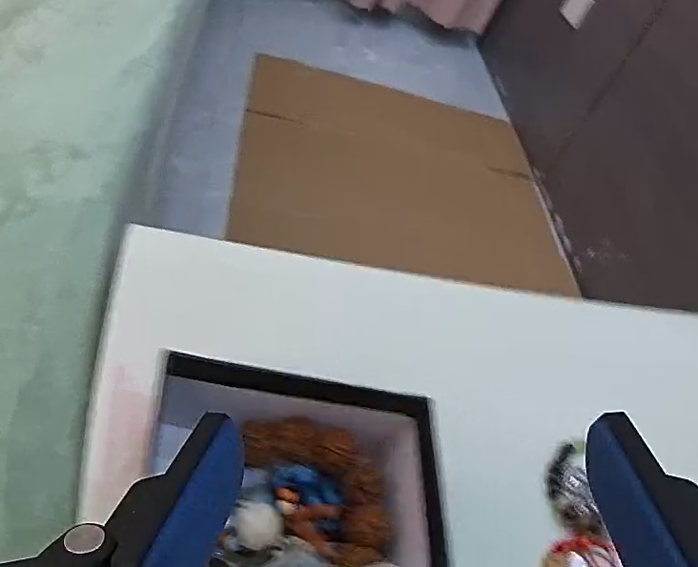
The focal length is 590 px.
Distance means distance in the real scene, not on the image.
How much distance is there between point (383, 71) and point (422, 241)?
0.59m

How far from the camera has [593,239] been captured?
1.09m

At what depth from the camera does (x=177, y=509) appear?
8.4cm

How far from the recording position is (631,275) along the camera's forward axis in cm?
97.6

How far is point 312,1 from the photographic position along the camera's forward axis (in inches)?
61.56

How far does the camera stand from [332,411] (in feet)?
0.73

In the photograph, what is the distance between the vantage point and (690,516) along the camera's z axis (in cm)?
7.3

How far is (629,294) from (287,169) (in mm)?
667

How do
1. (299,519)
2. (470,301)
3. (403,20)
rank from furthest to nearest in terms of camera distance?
(403,20) → (470,301) → (299,519)

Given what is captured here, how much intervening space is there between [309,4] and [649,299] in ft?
4.01

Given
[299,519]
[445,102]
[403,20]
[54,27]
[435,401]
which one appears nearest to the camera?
[299,519]

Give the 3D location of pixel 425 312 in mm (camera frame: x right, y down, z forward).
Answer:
(44, 17, 335)

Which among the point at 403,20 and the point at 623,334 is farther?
the point at 403,20

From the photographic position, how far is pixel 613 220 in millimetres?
1042

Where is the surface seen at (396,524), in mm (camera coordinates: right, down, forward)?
(17, 96, 219)

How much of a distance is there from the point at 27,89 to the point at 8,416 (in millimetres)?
238

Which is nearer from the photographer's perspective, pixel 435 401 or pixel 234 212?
pixel 435 401

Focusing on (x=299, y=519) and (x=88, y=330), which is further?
(x=88, y=330)

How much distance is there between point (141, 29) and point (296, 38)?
1.04 m

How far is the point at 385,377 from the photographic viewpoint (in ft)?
0.98

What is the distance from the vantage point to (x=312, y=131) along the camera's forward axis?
3.826 ft

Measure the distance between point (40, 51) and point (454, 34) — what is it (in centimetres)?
158.9

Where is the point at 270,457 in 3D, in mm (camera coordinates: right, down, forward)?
(-31, 68, 221)
